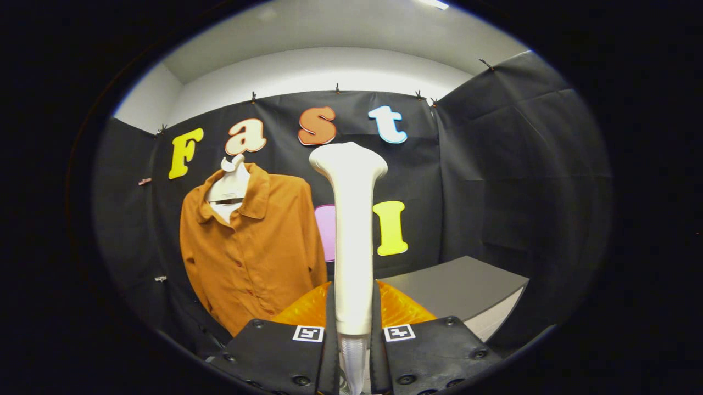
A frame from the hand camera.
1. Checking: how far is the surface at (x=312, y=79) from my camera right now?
864 millimeters
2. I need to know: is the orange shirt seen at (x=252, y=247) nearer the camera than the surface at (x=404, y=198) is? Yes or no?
Yes
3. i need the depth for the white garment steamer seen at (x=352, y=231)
127 millimeters
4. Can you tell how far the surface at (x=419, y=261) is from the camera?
921 millimeters
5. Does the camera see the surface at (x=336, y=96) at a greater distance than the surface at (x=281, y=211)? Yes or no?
Yes
